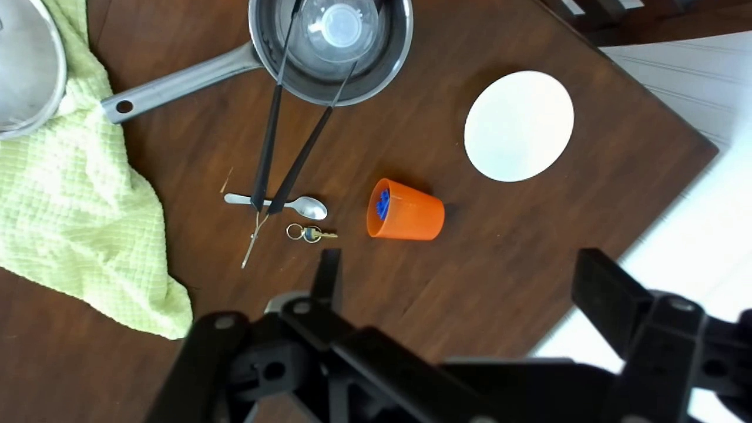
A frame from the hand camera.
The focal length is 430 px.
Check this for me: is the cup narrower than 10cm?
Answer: Yes
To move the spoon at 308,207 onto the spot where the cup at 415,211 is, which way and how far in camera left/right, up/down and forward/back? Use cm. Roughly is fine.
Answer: Right by 14cm, down by 1cm, back by 4cm
